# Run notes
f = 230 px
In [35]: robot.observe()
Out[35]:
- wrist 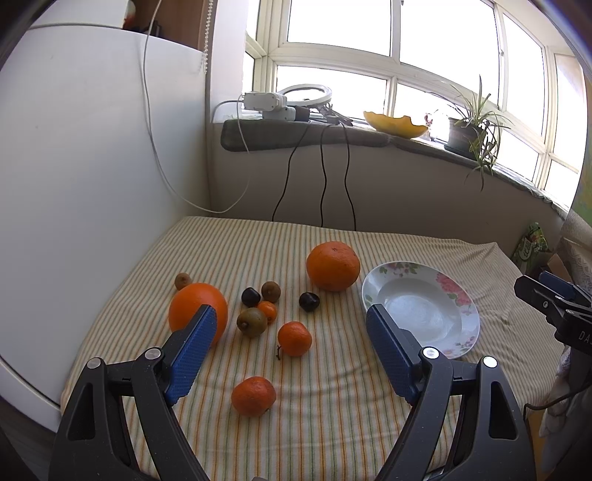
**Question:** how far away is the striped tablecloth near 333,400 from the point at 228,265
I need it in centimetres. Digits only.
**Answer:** 24.1

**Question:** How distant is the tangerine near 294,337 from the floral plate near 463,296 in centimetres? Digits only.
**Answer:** 25.3

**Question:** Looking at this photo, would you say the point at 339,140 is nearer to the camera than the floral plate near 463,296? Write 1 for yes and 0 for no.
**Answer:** 0

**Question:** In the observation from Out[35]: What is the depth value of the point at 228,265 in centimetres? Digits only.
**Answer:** 33.6

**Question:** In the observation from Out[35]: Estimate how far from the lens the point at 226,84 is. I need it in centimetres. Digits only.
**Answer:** 52.7

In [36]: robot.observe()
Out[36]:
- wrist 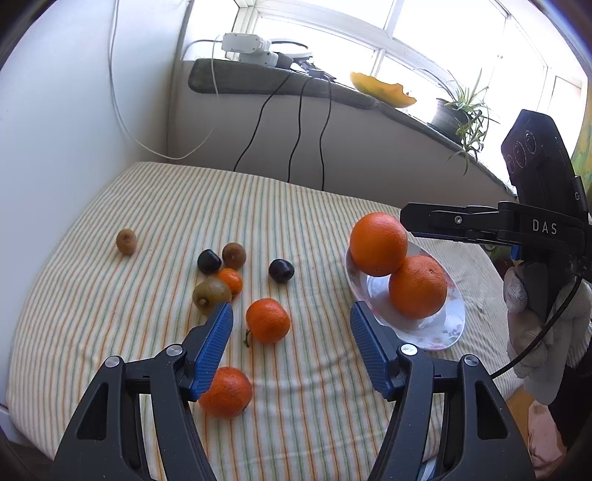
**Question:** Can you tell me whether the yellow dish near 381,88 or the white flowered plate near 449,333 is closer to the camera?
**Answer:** white flowered plate

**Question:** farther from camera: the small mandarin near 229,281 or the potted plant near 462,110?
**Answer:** potted plant

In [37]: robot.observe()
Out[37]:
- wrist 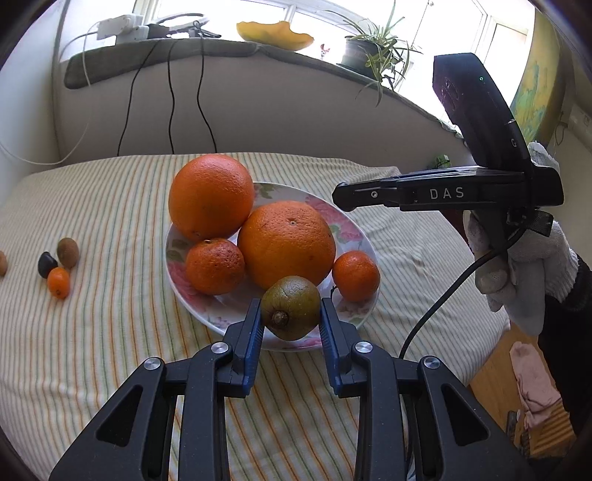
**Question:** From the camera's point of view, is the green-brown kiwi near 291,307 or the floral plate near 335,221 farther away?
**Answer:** floral plate

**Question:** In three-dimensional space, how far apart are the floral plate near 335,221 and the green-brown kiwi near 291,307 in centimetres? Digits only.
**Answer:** 14.4

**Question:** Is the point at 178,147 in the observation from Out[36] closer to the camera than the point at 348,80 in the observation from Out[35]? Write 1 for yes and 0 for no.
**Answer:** 1

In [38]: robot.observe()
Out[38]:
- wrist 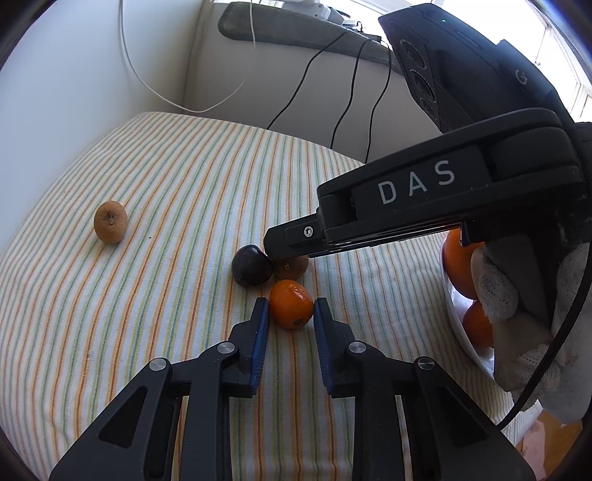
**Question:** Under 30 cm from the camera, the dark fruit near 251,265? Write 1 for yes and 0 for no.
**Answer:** 1

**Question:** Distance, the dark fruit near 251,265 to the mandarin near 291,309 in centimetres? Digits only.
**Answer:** 3.2

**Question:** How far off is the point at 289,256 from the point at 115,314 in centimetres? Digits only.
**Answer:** 10.3

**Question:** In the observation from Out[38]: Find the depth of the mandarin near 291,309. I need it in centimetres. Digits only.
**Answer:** 11.1

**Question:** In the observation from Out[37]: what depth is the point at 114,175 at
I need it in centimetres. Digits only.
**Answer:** 22.3

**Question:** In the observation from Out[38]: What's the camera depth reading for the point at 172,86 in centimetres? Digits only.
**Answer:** 28.3

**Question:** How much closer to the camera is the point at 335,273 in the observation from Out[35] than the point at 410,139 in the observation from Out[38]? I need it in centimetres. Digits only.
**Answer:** 11.9

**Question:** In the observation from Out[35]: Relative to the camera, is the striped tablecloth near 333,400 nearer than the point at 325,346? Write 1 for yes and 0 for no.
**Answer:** 1

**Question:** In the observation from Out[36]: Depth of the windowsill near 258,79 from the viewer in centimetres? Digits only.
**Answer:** 37.7

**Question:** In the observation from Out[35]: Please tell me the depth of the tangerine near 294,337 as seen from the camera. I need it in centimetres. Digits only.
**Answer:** 20.6

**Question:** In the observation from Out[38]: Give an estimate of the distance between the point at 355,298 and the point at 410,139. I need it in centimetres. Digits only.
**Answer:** 41.5

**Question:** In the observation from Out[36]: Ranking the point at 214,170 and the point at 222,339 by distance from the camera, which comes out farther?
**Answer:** point at 214,170

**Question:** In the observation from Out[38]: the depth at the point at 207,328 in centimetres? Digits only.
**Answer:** 10.6

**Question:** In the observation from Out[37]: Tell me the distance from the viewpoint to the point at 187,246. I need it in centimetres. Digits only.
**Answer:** 16.2

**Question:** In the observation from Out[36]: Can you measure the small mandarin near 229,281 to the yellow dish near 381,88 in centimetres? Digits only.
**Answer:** 51.6

